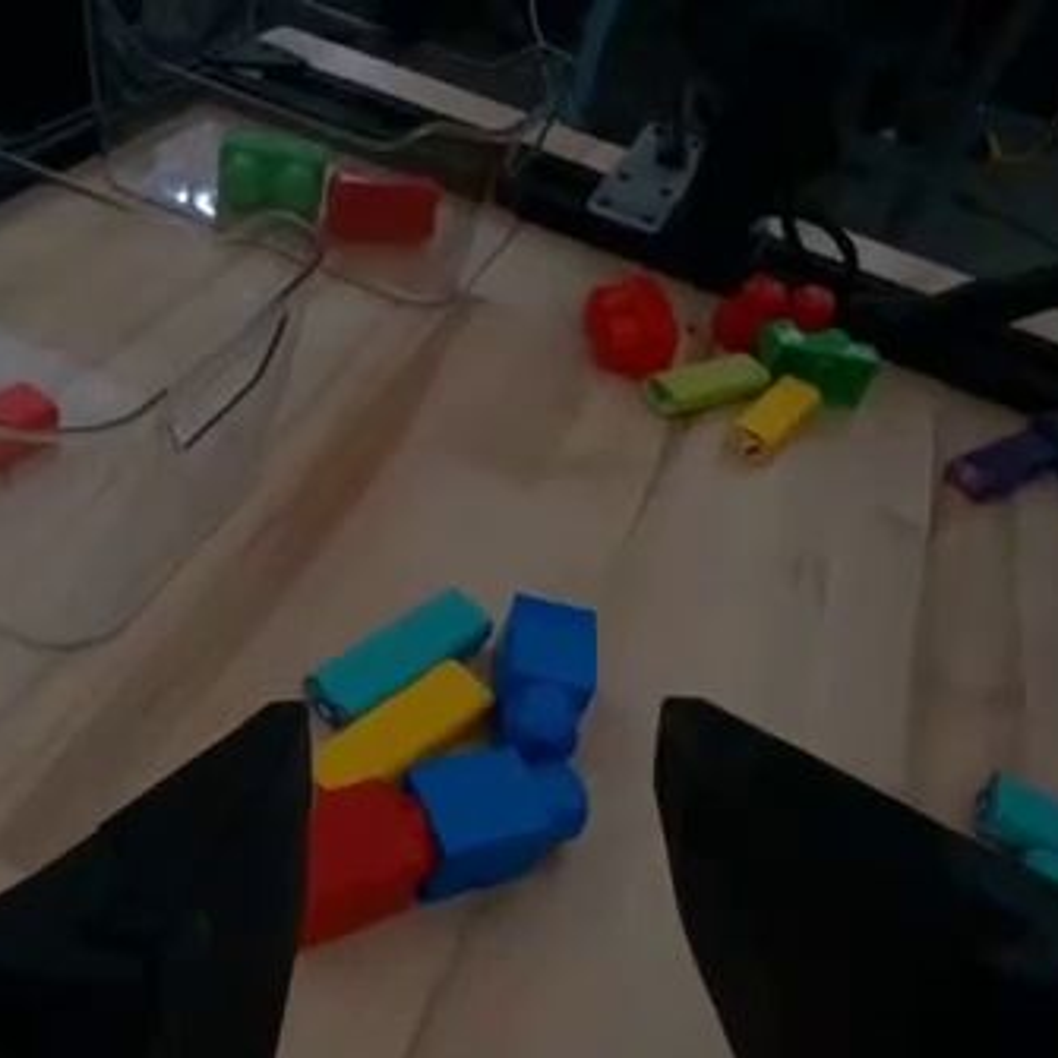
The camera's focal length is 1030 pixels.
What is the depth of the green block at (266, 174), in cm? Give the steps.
True size ≈ 6.1 cm
Edges: (220, 169), (324, 181)
Size in the image = √((324 - 220)² + (181 - 169)²) = 105 px
Distance from the camera = focal length · true size / size in the image = 1030 · 6.1 / 105 = 59.8 cm
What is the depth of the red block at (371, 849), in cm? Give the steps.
True size ≈ 4.1 cm
Edges: (366, 922), (377, 780)
Size in the image = √((377 - 366)² + (922 - 780)²) = 142 px
Distance from the camera = focal length · true size / size in the image = 1030 · 4.1 / 142 = 29.7 cm
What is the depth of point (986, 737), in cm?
42.4
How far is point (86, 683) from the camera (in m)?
0.35
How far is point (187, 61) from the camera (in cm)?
70.9
